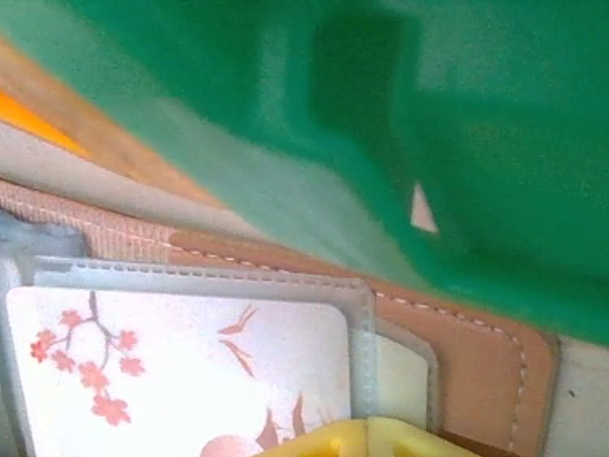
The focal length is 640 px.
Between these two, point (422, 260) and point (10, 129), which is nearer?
point (422, 260)

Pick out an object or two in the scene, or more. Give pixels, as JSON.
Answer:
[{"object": "green bin", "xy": [574, 81]}]

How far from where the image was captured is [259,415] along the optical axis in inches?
3.75

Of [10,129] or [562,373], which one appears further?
[10,129]

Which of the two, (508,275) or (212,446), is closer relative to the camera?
(508,275)

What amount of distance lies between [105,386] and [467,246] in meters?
0.063

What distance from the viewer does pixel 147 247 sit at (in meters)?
0.104

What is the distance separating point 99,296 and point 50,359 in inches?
0.60

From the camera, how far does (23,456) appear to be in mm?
132

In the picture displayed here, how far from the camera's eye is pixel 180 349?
0.098 m

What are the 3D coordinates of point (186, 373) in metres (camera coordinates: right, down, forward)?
(-0.018, 0.022, 0.098)

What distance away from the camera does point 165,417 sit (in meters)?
0.102

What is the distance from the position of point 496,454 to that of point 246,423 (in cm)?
3.7

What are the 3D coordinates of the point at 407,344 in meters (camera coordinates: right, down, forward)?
(0.014, 0.015, 0.082)

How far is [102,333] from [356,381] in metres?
0.042

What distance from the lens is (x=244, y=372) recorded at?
94 mm

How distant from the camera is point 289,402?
0.304 feet

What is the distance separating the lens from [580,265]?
70 mm
